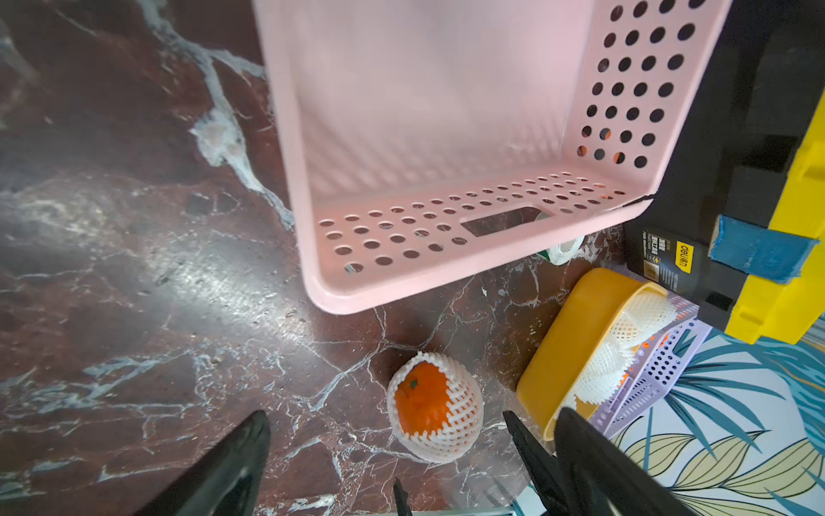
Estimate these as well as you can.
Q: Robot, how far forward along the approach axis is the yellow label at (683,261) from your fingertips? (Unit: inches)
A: 9.7 inches
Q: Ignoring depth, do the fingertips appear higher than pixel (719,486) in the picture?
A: yes
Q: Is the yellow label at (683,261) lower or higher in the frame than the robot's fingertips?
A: higher
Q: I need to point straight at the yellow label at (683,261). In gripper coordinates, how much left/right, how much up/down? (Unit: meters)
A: right: 0.329 meters; down: 0.073 meters
